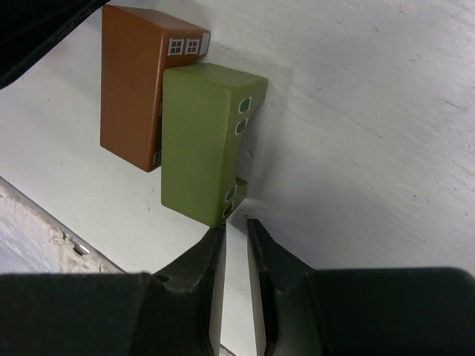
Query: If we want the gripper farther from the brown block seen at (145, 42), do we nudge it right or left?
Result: right
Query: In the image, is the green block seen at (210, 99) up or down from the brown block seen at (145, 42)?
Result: down
